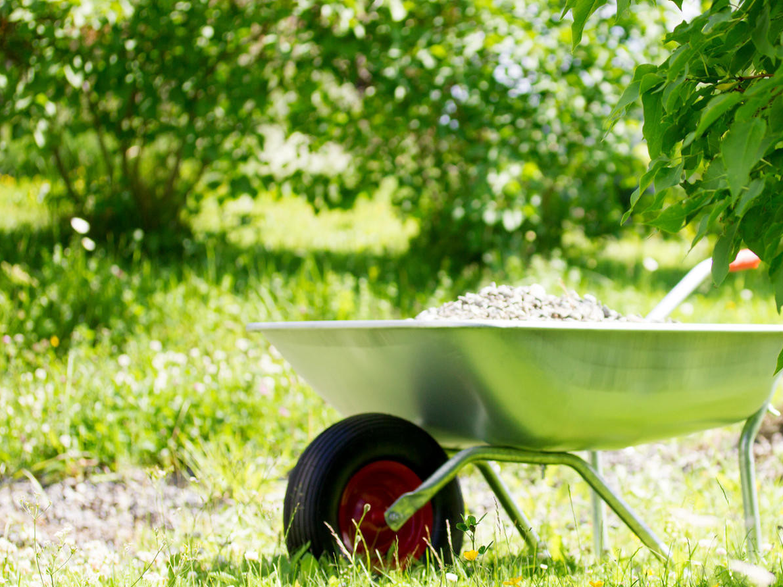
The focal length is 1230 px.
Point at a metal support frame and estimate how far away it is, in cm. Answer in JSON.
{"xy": [520, 458], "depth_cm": 248.2}
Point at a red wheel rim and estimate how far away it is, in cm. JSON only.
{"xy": [371, 520], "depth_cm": 257.0}
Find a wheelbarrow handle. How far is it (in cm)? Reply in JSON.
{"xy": [698, 280], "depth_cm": 281.8}
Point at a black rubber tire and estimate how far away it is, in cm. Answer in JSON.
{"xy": [349, 458], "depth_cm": 243.2}
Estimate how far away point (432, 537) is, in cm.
255.7
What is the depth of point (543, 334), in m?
2.286
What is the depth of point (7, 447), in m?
3.587
